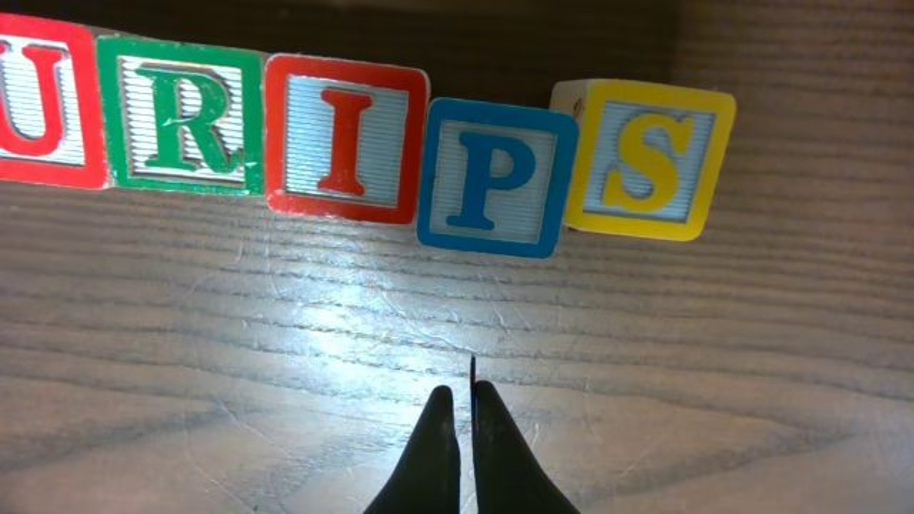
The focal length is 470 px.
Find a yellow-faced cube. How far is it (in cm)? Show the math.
Pixel: (654, 126)
Opposite edges: (630, 234), (645, 83)
Size in the image = sqrt((645 - 630)**2 + (234 - 83)**2) = 152 px
Actual size ~ 3.0 cm
Distance = focal length * actual size / size in the image = 470 * 3.0 / 152 = 9.3 cm
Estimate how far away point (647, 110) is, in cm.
8.9
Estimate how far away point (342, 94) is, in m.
0.086
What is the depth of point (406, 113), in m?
0.087
